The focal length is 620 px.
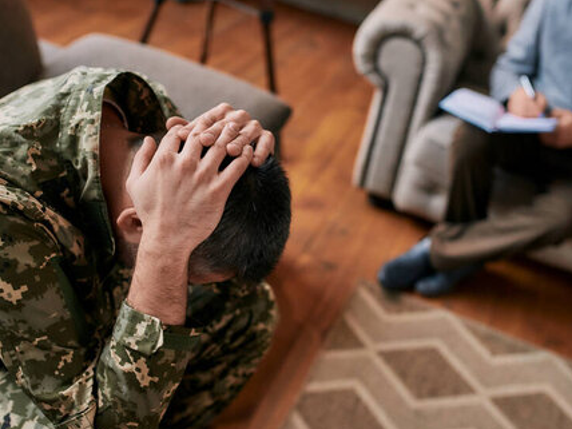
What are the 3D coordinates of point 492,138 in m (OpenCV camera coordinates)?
(0.58, -0.22, 1.76)

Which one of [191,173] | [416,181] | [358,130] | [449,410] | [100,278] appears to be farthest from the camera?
[358,130]

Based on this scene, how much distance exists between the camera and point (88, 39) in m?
1.61

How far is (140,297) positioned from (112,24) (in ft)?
7.77

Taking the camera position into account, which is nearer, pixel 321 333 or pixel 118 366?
pixel 118 366

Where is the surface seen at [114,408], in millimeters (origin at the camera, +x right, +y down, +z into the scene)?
(-238, 268, 862)

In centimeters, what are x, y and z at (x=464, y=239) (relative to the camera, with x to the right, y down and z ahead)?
(52, 7, 181)

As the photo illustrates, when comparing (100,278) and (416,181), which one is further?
(416,181)

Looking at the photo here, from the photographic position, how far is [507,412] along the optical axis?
1.63m

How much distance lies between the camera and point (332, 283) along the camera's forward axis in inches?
75.1

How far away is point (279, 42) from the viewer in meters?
3.11

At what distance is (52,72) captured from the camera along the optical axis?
1.49 meters

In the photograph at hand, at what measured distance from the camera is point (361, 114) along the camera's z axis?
2681 mm

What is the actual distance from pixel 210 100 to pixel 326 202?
0.83m

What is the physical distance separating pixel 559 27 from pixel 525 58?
0.41 feet

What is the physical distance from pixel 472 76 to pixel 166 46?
1.43 metres

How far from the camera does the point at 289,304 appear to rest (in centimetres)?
182

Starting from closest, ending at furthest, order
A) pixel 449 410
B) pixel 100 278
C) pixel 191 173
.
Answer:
pixel 191 173
pixel 100 278
pixel 449 410

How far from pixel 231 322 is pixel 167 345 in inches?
14.9

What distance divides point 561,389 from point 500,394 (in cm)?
19

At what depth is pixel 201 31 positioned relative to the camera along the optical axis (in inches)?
120

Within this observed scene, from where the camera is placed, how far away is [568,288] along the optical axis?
2047 mm
